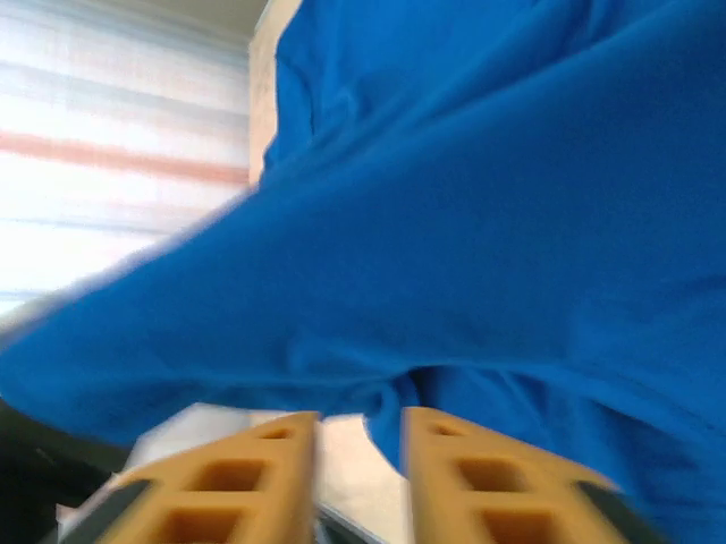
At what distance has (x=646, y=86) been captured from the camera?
0.483ft

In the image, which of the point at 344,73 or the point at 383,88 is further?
the point at 344,73

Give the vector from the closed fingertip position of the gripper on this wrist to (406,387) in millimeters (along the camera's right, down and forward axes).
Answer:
(32, 49, 219)

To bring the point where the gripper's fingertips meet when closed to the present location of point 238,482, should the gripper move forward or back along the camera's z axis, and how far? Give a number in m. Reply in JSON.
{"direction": "back", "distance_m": 0.020}

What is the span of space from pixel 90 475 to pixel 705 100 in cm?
25.3

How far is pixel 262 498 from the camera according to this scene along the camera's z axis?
0.060 m

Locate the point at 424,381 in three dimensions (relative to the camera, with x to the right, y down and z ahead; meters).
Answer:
(0.047, 0.082, 0.327)

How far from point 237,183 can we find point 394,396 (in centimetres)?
62.3

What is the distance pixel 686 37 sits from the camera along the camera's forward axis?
0.146 metres

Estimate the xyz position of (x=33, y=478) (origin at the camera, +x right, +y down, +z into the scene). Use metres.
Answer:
(-0.112, 0.072, 0.152)

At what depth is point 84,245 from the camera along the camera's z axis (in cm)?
68.1

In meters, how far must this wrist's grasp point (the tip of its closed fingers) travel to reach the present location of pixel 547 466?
0.038

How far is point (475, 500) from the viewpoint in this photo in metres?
0.060

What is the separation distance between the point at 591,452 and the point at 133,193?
736 mm

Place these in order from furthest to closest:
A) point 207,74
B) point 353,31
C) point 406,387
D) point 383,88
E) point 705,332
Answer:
point 207,74 > point 353,31 > point 383,88 > point 406,387 > point 705,332

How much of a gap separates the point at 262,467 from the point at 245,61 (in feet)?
3.007

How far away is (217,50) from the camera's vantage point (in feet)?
2.714

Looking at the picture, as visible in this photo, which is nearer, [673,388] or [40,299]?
[673,388]

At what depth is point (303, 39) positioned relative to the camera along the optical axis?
0.526 meters

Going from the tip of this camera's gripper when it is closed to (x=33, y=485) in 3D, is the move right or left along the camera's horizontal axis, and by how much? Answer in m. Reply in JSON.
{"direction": "left", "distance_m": 0.113}

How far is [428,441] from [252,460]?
0.030 metres

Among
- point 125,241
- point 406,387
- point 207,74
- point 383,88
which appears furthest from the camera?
point 207,74

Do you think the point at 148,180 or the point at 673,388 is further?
the point at 148,180

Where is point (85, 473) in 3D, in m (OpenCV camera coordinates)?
(-0.100, 0.074, 0.161)

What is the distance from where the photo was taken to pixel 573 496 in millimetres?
60

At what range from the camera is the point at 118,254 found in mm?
704

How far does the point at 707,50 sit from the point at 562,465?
0.498 ft
